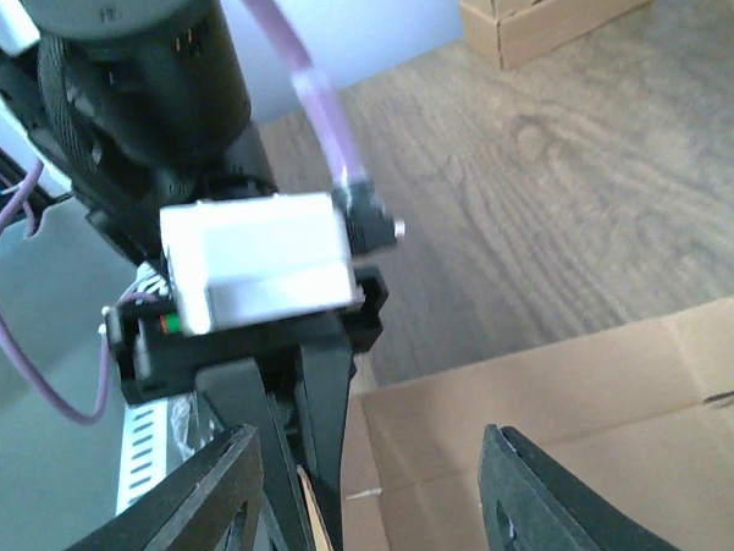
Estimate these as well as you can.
So which is further, the spot at pixel (635, 302) or the spot at pixel (326, 480)?
Answer:
The spot at pixel (635, 302).
Length of the straight line joining the spot at pixel (635, 302) and the spot at pixel (591, 431)?
Answer:
Roughly 9.7 cm.
Hey, which is nearer the camera, the spot at pixel (668, 31) or the spot at pixel (591, 431)?
Answer:
The spot at pixel (591, 431).
The spot at pixel (293, 458) vs the spot at pixel (204, 426): is the first one nearer the camera? Answer yes or no.
Answer:
Yes.
What's the camera depth reading for the spot at pixel (573, 102)?
Answer:
Roughly 45.6 cm.
What's the spatial distance between the spot at pixel (668, 31) and the spot at pixel (573, 102)?
Answer:
Roughly 13.5 cm.
how far the spot at pixel (204, 426) from the spot at pixel (326, 480)
Answer:
Roughly 6.1 cm.
